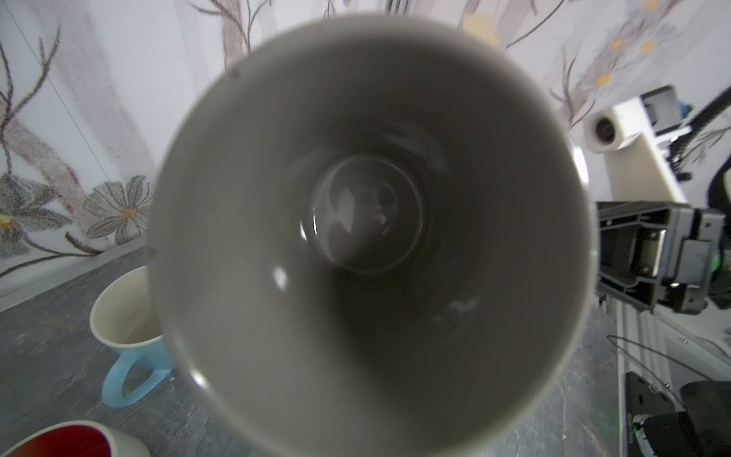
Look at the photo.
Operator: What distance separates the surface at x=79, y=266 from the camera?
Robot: 36.8 centimetres
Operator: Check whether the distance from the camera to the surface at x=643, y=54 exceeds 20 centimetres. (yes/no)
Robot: yes
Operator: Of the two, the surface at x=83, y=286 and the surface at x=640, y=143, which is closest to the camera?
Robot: the surface at x=640, y=143
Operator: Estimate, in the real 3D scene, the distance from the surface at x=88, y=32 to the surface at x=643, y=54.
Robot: 77.5 centimetres
